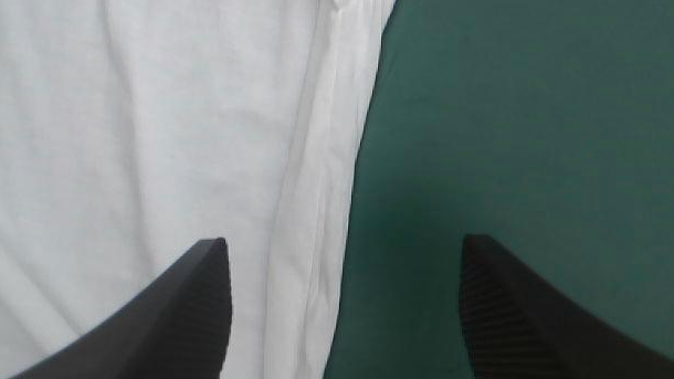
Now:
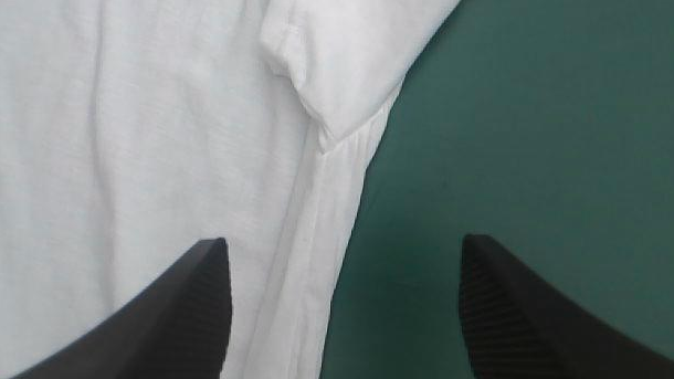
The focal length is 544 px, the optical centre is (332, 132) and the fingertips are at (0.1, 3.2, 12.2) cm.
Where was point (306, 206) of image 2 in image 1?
[324, 66]
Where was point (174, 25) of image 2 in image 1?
out of view
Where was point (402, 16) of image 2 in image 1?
out of view
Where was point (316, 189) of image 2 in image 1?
[333, 47]
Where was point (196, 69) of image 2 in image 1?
out of view
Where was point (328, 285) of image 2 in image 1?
[351, 146]
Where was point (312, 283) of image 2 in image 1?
[334, 142]
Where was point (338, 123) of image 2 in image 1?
out of view
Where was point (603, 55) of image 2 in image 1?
out of view
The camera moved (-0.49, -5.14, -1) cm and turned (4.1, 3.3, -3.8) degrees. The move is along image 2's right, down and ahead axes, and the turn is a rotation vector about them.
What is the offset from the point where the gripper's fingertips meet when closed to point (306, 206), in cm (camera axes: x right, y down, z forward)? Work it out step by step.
Match in image 1: (324, 66)
Lens distortion: small
Without the rotation = (324, 66) rotated by (-4.1, -3.3, 3.8) degrees = (296, 104)
Parallax in y = 104 - 206 = -102 px
Pixels from centre = 104 - 132 = -28 px
Depth = (focal length * move down - pixels from centre * move ahead) / parallax = (544 * (-5.14) - (-28) * (-1)) / (-102) = (-2796.16 - 28) / (-102) = -2824.16 / (-102) = 27.7 cm
Right of the camera = (x - centre x) * depth / focal length = (306 - 332) * 27.7 / 544 = -1.3 cm
Down from the camera = (y - centre y) * depth / focal length = (206 - 132) * 27.7 / 544 = 3.8 cm
From the fingertips = (right, down, depth) - fingertips = (-1.3, 3.8, 27.7) - (0.1, 3.2, 12.2) = (-1.4, 0.6, 15.5) cm
Between the fingers? no
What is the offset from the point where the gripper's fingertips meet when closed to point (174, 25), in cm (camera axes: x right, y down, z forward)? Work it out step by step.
Match in image 1: out of view, so can't triangulate
Depth ≈ 31.6 cm
Right of the camera = (x - centre x) * depth / focal length = (174 - 332) * 31.6 / 544 = -9.2 cm
Down from the camera = (y - centre y) * depth / focal length = (25 - 132) * 31.6 / 544 = -6.2 cm
From the fingertips = (right, down, depth) - fingertips = (-9.2, -6.2, 31.6) - (0.1, 3.2, 12.2) = (-9.3, -9.4, 19.4) cm
Between the fingers? no
